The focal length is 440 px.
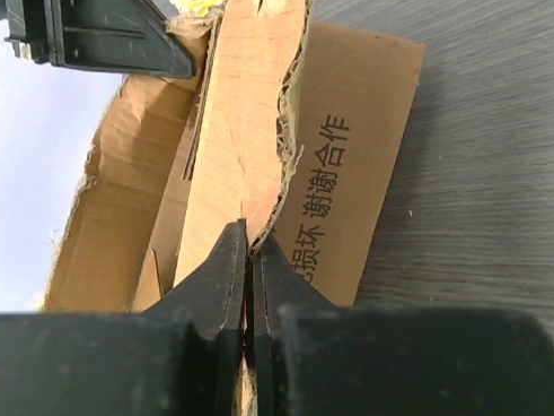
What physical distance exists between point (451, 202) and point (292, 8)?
15.6cm

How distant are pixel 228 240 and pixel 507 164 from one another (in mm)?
159

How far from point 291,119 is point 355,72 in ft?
0.280

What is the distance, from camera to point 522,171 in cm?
21.3

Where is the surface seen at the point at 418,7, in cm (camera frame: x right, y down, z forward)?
(8.5, -12.1, 26.3)

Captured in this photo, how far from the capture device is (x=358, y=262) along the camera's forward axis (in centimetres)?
21.8

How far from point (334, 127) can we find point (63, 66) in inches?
6.99

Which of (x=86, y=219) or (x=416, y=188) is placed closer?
(x=416, y=188)

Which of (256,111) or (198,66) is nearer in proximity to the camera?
(256,111)

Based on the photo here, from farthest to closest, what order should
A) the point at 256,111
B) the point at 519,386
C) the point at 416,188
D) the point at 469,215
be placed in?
the point at 416,188 → the point at 469,215 → the point at 256,111 → the point at 519,386

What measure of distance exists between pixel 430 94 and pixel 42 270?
0.618 meters

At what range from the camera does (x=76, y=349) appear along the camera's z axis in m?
0.032

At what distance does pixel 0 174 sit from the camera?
0.617 metres

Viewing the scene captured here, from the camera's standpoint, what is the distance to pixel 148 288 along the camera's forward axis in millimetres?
299

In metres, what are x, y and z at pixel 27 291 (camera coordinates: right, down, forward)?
(-0.370, 0.123, 0.642)

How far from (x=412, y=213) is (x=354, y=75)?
0.099m

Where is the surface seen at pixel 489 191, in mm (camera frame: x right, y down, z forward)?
(106, -8, 224)

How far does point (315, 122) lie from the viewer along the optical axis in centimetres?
19.1

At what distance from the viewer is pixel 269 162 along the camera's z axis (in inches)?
4.85

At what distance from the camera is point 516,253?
213mm

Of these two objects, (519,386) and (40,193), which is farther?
(40,193)

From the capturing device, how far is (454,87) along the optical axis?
0.242 meters

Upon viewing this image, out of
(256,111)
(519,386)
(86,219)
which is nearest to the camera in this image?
(519,386)
